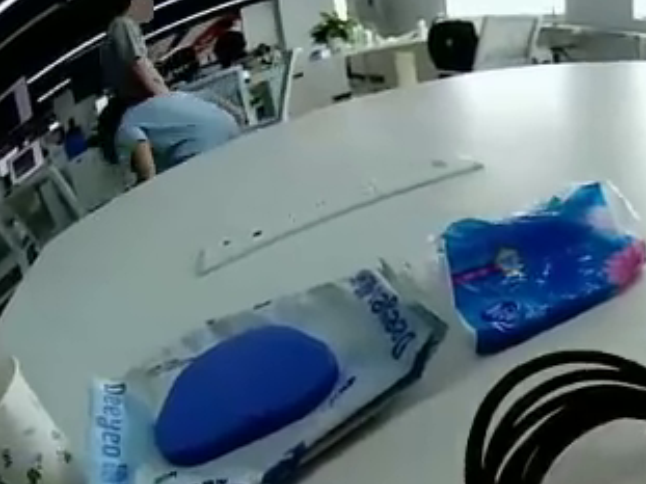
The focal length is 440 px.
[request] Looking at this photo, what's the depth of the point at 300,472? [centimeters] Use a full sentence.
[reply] The z-distance from the camera to the point at 300,472 is 18.3 centimeters.
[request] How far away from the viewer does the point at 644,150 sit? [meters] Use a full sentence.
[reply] The camera is separated from the point at 644,150 by 0.392 meters.
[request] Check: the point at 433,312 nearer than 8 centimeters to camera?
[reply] no
